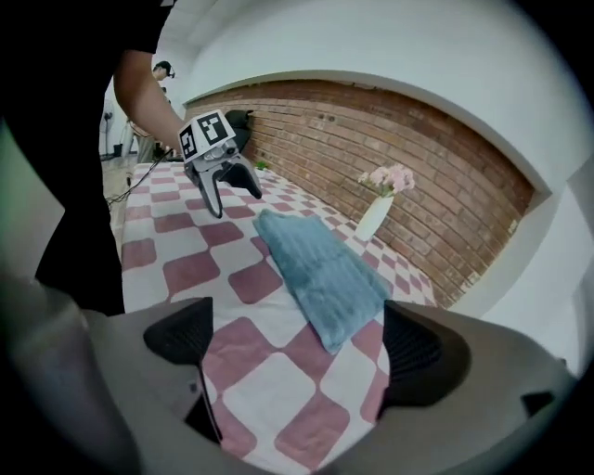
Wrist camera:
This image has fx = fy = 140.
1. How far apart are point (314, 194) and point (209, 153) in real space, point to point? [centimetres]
about 66.1 cm
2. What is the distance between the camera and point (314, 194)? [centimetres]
about 81.1 cm
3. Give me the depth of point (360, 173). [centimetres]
about 62.8 cm
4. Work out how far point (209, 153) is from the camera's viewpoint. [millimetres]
about 210 mm
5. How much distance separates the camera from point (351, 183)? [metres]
about 0.668 m
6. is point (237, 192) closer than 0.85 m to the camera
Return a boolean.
true
